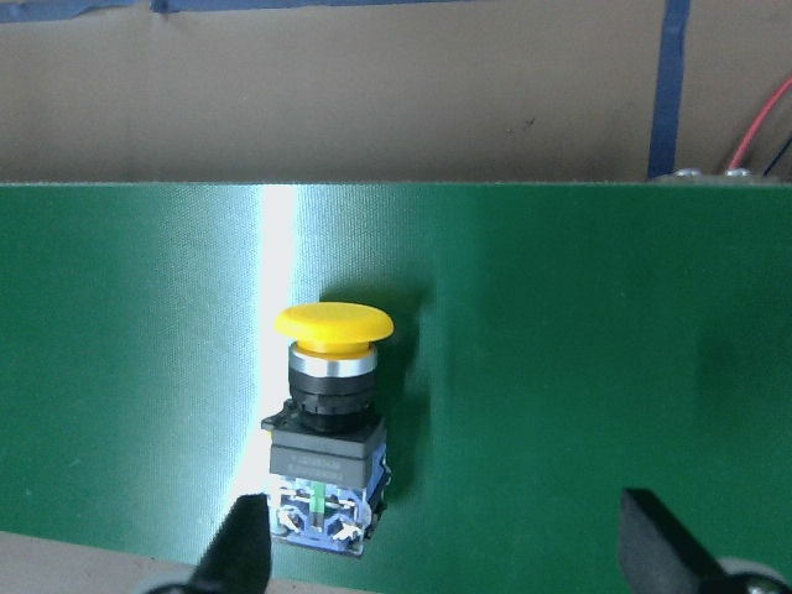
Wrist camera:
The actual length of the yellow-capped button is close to 3.8 cm.
